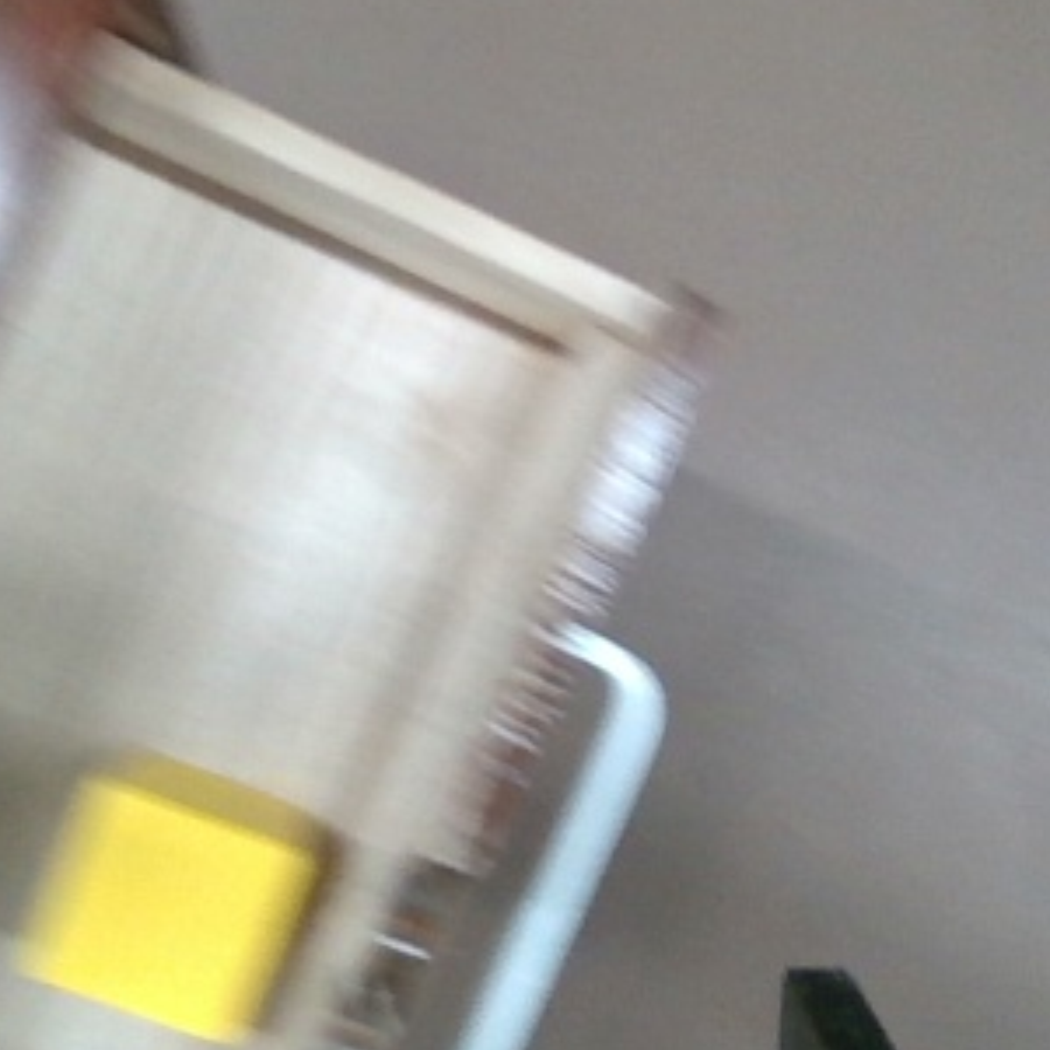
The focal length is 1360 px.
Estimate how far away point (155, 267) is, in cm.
35.9
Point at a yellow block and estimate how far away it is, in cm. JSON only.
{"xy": [180, 887], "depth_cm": 31.0}
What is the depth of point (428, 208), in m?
0.324
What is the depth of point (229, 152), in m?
0.330
